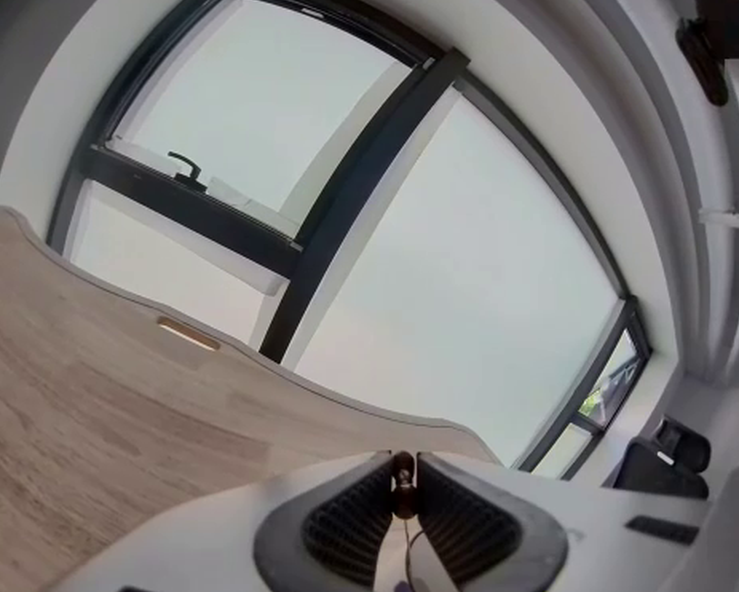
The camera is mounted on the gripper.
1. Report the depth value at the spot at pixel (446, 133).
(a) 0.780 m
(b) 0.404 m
a
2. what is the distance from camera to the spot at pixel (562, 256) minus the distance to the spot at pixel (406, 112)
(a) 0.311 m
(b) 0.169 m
a
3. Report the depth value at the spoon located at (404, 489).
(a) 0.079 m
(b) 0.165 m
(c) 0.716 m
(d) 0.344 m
a
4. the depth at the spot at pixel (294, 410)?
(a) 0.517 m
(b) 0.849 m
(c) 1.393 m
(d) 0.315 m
d
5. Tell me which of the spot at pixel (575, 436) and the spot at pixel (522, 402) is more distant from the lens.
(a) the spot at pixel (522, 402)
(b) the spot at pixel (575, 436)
b
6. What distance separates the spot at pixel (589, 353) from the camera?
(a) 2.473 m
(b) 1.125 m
b
